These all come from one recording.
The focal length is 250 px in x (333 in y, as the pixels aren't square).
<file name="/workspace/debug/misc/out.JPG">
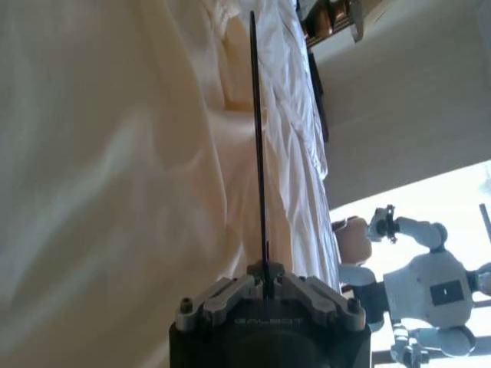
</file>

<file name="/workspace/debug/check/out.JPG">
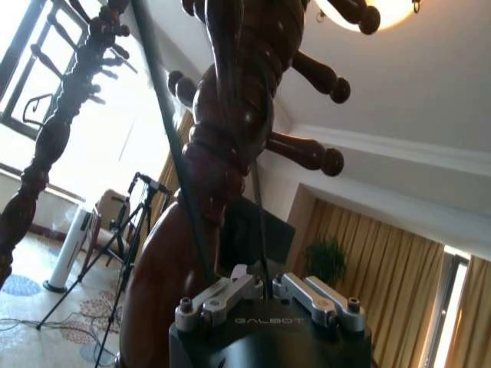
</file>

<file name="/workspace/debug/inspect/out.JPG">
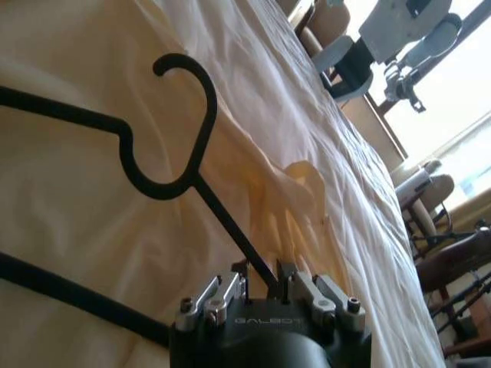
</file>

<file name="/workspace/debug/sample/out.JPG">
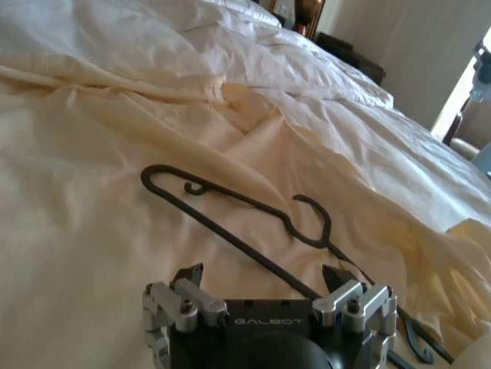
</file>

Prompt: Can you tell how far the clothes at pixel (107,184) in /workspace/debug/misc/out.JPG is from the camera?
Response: 15.7 centimeters, roughly.

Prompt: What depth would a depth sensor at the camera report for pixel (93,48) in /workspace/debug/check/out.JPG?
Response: About 91.5 centimeters from the camera.

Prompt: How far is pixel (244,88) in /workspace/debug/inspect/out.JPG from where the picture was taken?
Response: About 48.5 centimeters from the camera.

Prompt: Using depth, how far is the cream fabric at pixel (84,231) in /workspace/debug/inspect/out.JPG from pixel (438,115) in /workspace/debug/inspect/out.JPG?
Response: Around 463.9 centimeters, point to point.

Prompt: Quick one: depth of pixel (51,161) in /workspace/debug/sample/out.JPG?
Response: The depth is 25.0 centimeters.

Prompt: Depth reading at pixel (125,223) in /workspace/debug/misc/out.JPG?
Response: Looks like 16.4 centimeters.

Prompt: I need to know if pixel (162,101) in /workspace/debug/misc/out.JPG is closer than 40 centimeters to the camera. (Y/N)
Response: Y.

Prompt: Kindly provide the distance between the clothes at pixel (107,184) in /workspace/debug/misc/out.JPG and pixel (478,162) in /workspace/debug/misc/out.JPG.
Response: They're about 351.4 centimeters apart.

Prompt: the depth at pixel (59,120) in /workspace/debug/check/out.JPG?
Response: Close to 84.4 centimeters.

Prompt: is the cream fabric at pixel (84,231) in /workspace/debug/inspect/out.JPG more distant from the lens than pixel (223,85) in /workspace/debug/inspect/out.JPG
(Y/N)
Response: N.

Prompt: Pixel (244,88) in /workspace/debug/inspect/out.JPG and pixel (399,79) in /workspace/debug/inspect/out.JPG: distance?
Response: Around 107.8 centimeters.

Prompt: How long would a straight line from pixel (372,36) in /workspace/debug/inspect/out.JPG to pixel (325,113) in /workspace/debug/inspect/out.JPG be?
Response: Around 66.4 centimeters, point to point.

